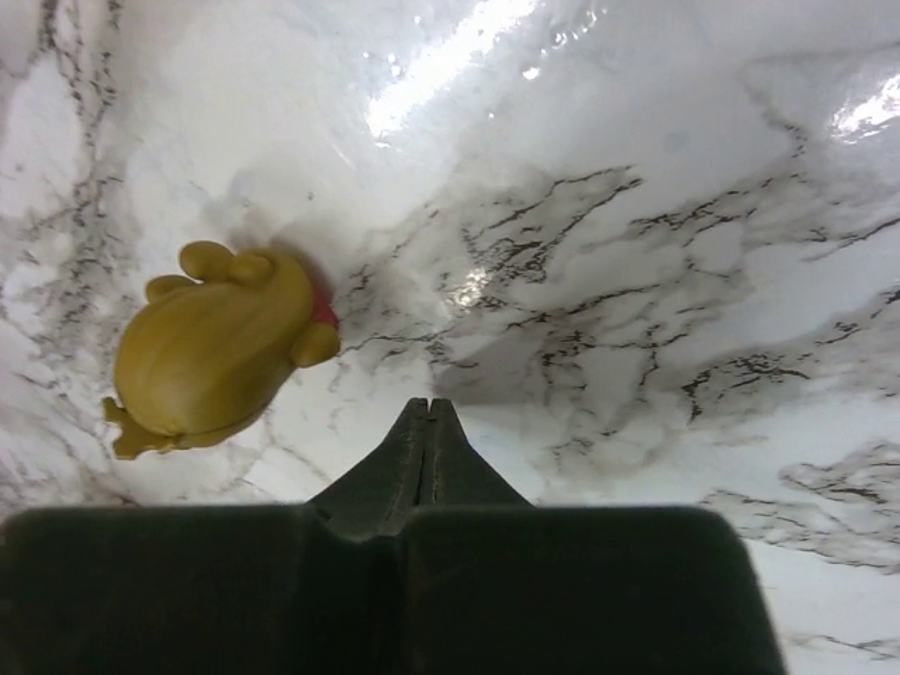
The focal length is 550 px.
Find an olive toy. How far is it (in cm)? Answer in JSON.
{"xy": [211, 352], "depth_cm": 11.4}
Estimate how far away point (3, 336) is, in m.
0.242
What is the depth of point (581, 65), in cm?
9.5
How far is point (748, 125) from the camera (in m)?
0.091
